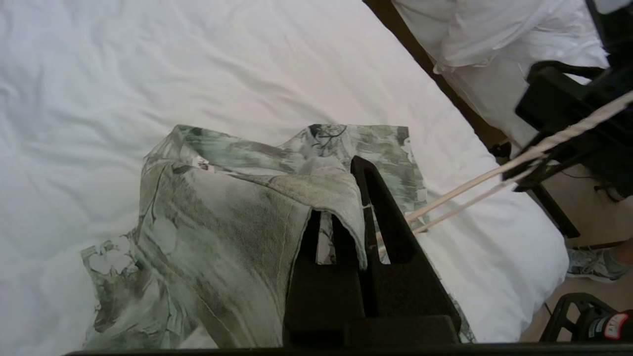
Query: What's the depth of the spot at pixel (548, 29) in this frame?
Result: 0.784 meters.
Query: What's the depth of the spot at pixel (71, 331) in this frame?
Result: 0.296 meters.
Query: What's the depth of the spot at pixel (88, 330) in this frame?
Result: 0.299 meters.
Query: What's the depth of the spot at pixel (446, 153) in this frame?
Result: 0.514 meters.
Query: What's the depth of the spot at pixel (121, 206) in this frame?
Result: 0.344 meters.
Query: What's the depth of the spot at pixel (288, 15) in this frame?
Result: 0.517 meters.
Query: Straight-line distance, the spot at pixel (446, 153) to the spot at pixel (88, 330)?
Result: 0.509 meters.
